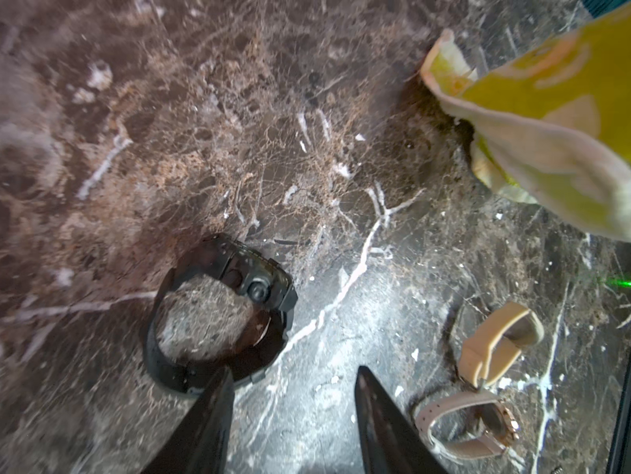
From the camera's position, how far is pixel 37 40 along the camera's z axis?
0.439ft

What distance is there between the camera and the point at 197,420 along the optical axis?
68 mm

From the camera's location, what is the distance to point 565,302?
293 millimetres

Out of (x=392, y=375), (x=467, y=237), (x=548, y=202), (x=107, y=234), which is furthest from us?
(x=467, y=237)

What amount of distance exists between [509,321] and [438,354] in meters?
0.06

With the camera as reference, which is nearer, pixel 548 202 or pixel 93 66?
pixel 93 66

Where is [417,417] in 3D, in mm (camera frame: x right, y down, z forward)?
(75, 126, 209)

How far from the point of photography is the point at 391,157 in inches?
8.80

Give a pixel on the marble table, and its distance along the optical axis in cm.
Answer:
(329, 123), 20.4 cm

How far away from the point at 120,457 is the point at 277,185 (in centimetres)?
17.1

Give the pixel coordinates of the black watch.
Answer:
(247, 280)

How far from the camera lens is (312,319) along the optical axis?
18.6cm

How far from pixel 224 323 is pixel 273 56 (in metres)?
0.18

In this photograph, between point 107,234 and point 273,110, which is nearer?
point 107,234

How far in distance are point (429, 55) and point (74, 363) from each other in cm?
32.9

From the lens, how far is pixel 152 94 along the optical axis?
6.14 inches

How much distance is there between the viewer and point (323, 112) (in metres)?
0.20

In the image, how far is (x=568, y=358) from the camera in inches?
11.33

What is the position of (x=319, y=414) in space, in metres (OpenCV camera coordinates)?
(0.002, 0.112, 0.183)
